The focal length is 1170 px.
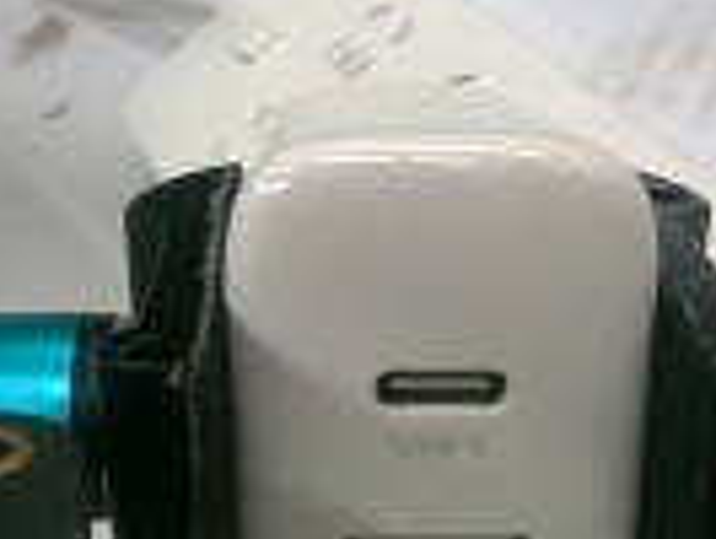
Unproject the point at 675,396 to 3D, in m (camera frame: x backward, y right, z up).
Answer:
(-0.091, 0.025, -0.010)

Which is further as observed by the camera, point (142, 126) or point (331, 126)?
point (142, 126)

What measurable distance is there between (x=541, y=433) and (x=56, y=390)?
0.04 meters

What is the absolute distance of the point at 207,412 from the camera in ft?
0.28

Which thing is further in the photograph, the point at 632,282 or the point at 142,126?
the point at 142,126

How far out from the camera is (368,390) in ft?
0.31

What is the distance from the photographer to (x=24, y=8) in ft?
1.59

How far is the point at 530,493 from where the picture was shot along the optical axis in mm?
96

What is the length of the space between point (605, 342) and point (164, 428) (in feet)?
0.12

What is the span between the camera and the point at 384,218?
0.09m

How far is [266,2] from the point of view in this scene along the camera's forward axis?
0.33m

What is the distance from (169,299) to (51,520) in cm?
2.7

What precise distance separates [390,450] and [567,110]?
161mm

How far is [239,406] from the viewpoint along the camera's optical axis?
9.5 centimetres

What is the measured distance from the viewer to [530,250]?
9.3 centimetres

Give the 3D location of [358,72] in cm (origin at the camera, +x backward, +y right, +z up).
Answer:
(-28.8, 0.0, 4.8)

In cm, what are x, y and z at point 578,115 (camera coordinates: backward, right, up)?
(-24.2, 4.5, 3.1)

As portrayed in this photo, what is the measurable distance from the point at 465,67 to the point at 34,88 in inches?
8.92

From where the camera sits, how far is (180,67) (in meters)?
0.33

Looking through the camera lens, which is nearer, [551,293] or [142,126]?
[551,293]

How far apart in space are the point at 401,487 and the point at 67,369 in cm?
2.9
